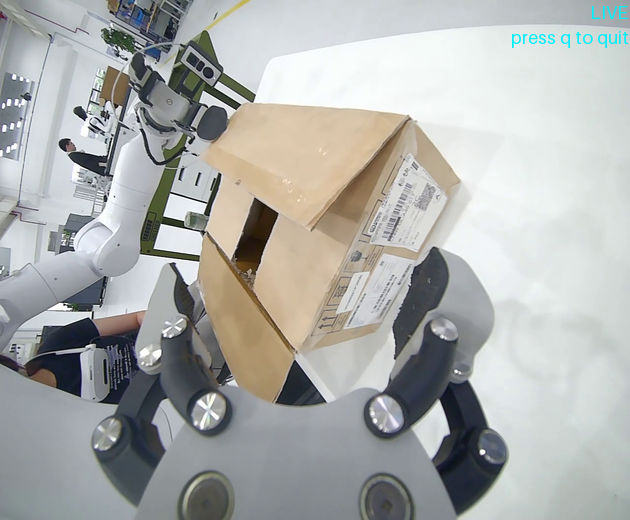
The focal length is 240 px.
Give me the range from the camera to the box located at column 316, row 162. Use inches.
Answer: 8.5
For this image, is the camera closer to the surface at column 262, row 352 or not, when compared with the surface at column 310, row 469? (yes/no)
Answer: No
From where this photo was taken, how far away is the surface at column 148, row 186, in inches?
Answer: 19.6
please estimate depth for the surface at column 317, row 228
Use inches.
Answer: 9.1
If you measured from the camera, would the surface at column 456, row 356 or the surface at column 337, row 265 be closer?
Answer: surface at column 456, row 356
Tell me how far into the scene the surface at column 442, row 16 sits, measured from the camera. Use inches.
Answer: 36.9
